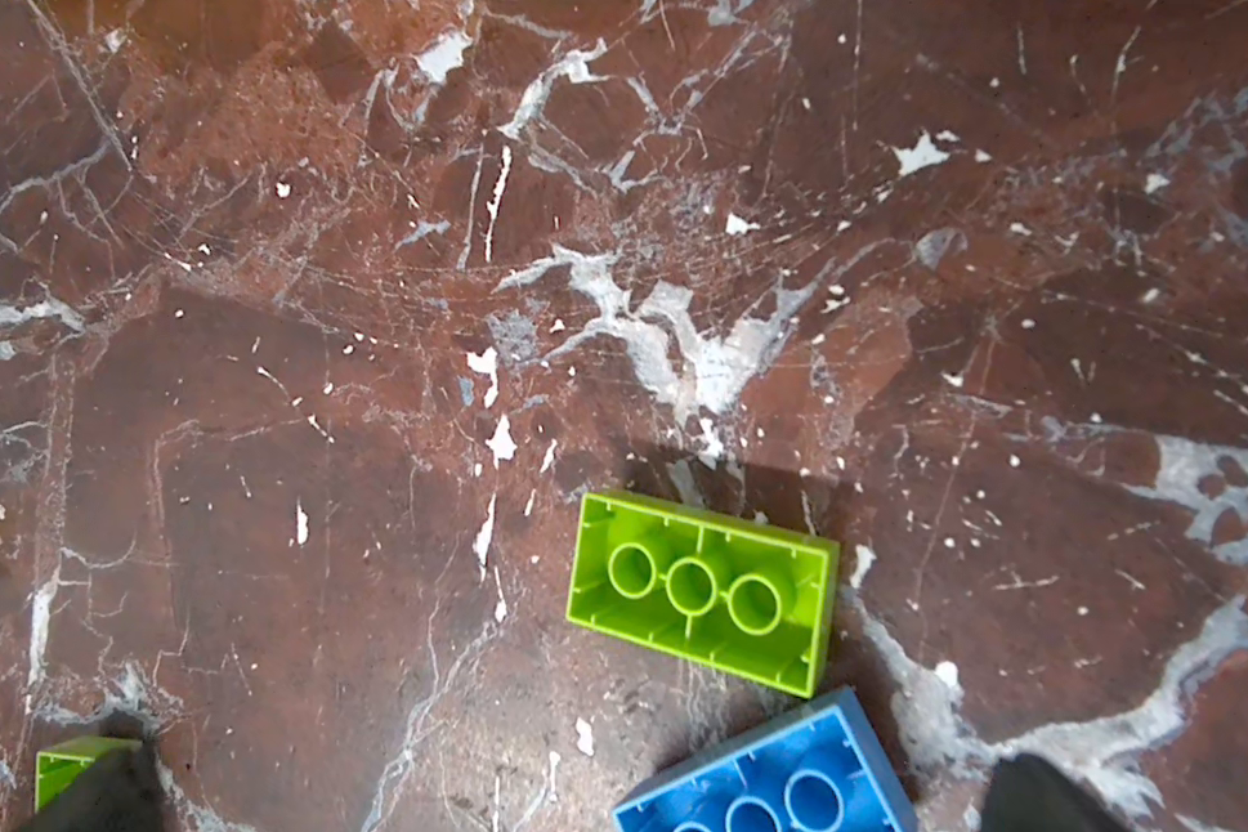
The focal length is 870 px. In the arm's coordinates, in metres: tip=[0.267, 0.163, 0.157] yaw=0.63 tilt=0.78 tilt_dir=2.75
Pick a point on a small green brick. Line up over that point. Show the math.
Small green brick: pixel (706, 586)
Spot straight below the gripper: (798, 606)
Gap right in the image ≈ -0.024 m
Gap up in the image ≈ 0.003 m
Image right, in the arm's axes = (cos(yaw), sin(yaw)) = (cos(0.63), sin(0.63)) = (0.808, 0.589)
Image up, in the arm's axes = (-sin(yaw), cos(yaw)) = (-0.589, 0.808)
Move = gap right * image right + gap up * image up = -0.024 * (0.808, 0.589) + 0.003 * (-0.589, 0.808) = (-0.021, -0.012) m
Target = tip + move = (0.267, 0.163) + (-0.021, -0.012) = (0.246, 0.151) m
Length of the move = sqrt((-0.021)^2 + (-0.012)^2) = 0.024 m
Lined up before moving (within 0.02 m)? 0.024 >= 0.02, so no
